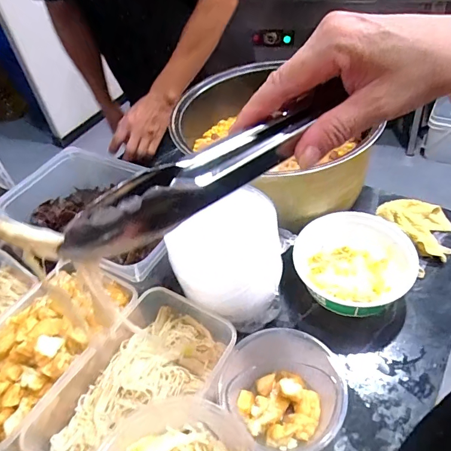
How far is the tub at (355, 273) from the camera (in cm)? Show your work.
Opposite edges: (293, 265), (419, 265)
Real size ≈ 19.0 cm
Apparent size = 419 − 293 = 126 px
Focal length ≈ 410 px
Distance = focal length × real size / apparent size = 410 × 19.0 / 126 = 61.8 cm
